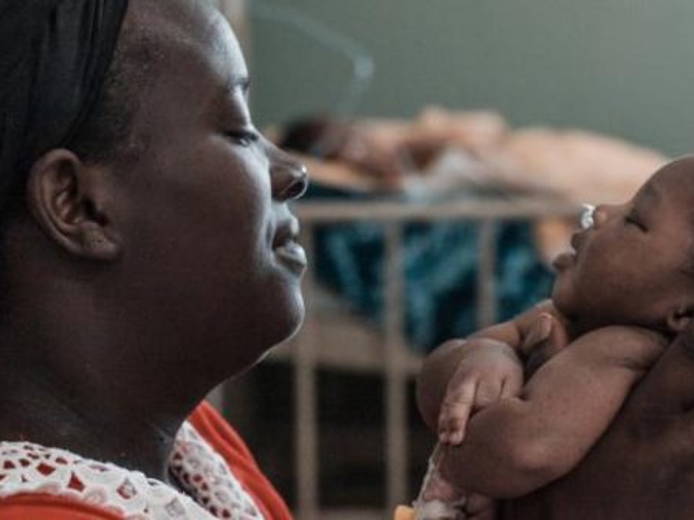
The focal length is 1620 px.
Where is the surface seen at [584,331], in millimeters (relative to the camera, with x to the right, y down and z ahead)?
(202, 61, 1382)

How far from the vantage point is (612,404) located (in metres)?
1.27

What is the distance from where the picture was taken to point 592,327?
1.38 m

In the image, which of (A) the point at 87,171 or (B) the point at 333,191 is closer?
(A) the point at 87,171

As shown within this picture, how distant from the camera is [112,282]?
3.89ft

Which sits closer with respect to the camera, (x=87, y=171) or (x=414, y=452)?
(x=87, y=171)

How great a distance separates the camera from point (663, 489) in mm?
1286

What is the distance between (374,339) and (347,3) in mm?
1887

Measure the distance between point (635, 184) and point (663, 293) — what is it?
8.89ft

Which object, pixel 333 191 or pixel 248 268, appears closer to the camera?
pixel 248 268

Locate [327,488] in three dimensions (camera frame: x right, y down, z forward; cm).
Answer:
(-5, 58, 415)

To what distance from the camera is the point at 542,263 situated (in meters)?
3.58

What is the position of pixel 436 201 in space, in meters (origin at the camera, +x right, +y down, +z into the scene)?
(0.20, -0.13, 3.70)

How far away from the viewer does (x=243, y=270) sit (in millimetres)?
1207

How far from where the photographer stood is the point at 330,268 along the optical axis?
364 cm

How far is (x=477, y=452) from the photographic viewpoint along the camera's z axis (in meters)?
1.27

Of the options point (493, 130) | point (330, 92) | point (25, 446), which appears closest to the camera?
point (25, 446)

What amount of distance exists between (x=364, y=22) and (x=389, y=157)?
4.63ft

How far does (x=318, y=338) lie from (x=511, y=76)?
73.2 inches

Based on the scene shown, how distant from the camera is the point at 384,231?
3548 millimetres

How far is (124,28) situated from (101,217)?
0.45ft

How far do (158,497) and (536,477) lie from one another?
0.30 m

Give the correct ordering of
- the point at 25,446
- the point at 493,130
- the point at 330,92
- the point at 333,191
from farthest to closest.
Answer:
the point at 330,92 → the point at 493,130 → the point at 333,191 → the point at 25,446
